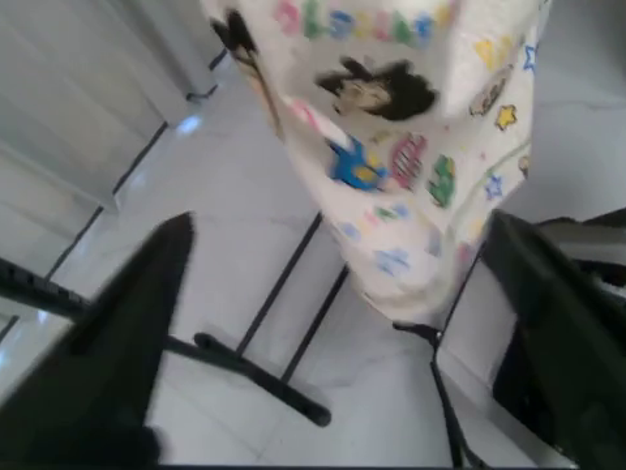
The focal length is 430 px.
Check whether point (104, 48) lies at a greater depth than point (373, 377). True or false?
true
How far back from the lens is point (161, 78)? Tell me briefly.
It's about 1324 mm away.
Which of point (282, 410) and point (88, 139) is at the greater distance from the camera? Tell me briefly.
It would be point (88, 139).
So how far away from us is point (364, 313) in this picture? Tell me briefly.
About 1023 mm.
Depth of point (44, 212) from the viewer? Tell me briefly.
Looks like 1211 mm.
